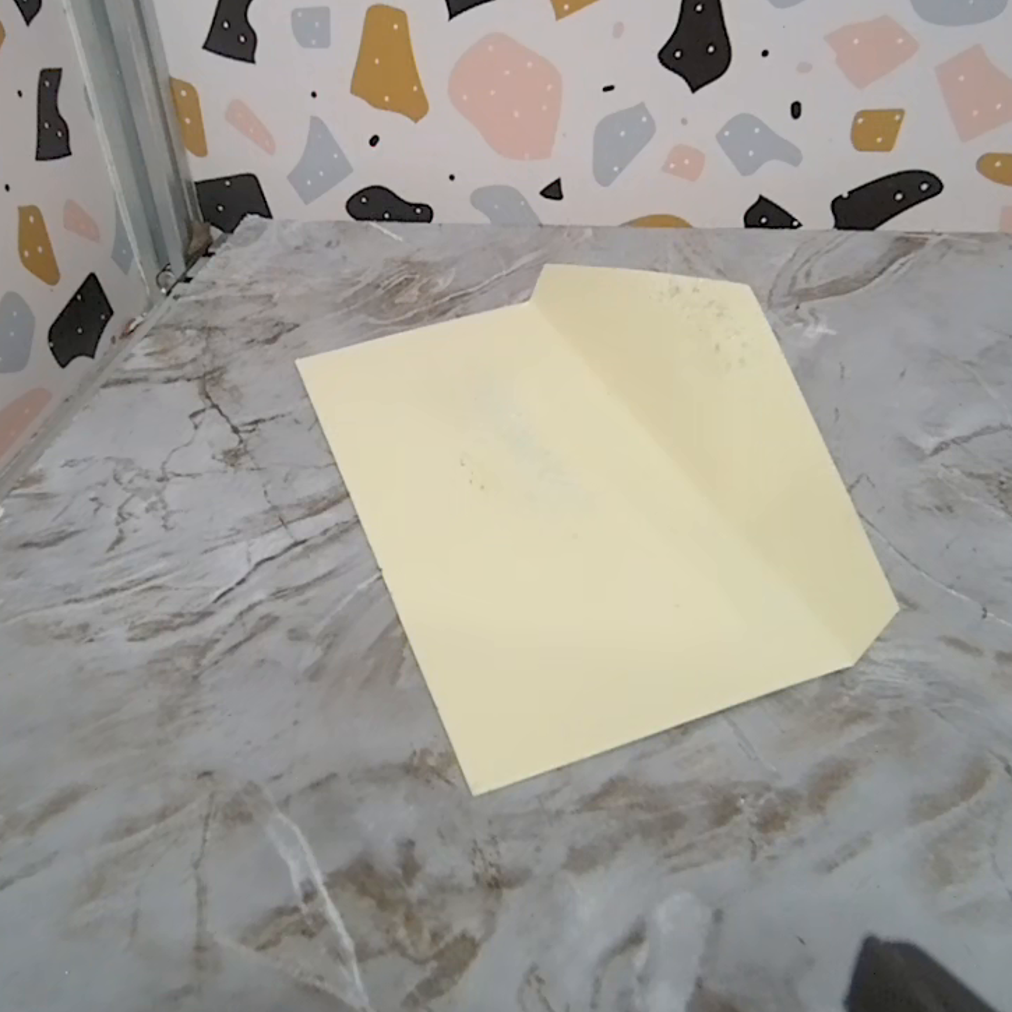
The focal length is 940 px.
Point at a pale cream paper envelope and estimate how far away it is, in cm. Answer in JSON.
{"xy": [586, 466], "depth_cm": 33.1}
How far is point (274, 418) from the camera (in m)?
0.377
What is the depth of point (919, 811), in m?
0.220
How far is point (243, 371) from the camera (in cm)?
40.7
